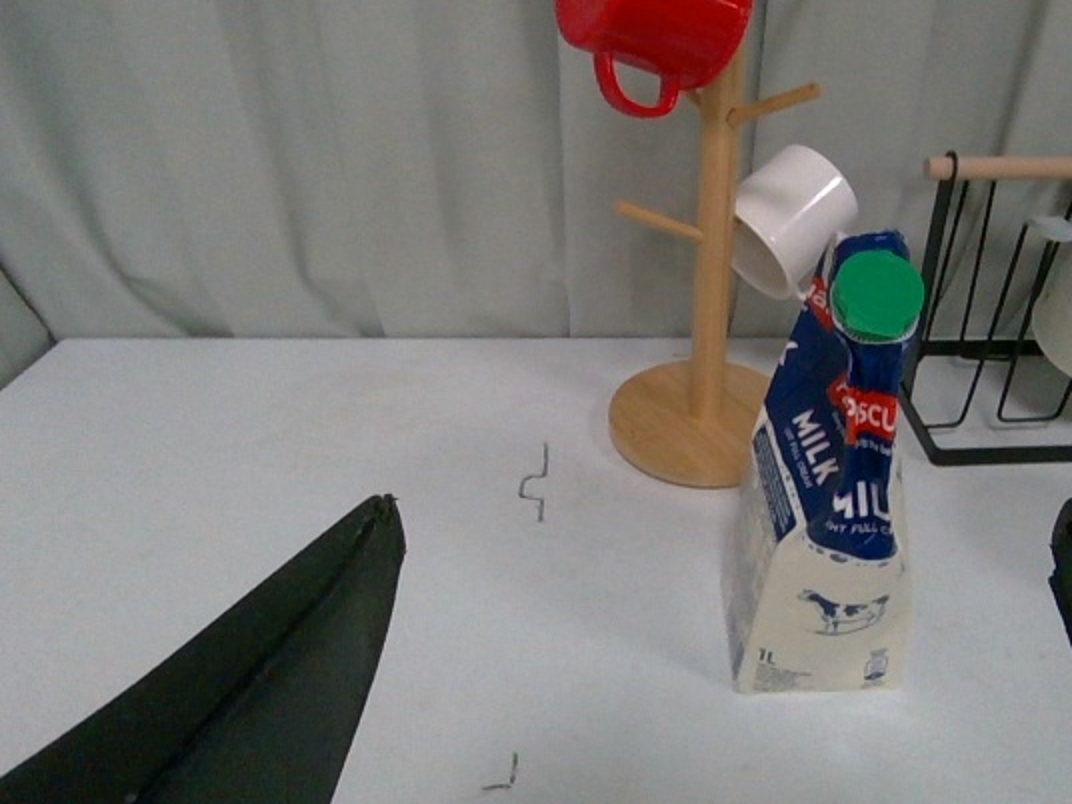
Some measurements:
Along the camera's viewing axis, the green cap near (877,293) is 10 inches out.
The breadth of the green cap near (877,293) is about 1 inch.
